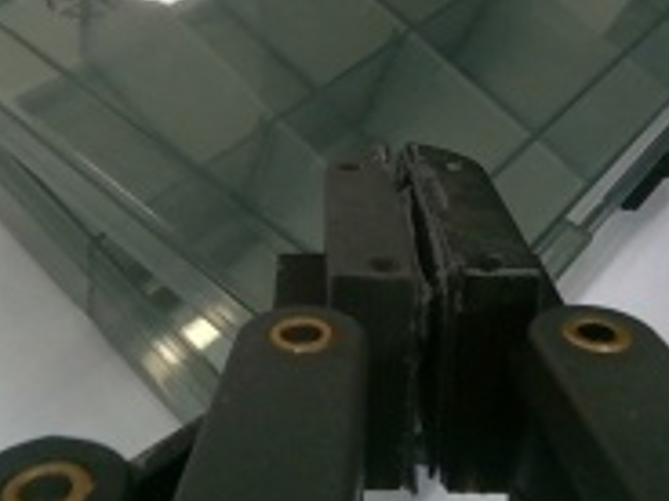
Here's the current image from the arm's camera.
The estimated depth of the box lid at (147, 41) from the camera is 7 in.
Of the surface at (649, 157) and the surface at (430, 383), the camera is farther from the surface at (649, 157).
Along the camera's viewing axis, the surface at (321, 324) is 3 in out.
The surface at (114, 353) has a depth from the camera of 7 in.
From where the picture was taken, the surface at (569, 147) is about 7 in away.
In camera coordinates, the surface at (23, 422) has a depth of 7 in.
The camera's distance to the surface at (227, 110) comes out to 7 in.
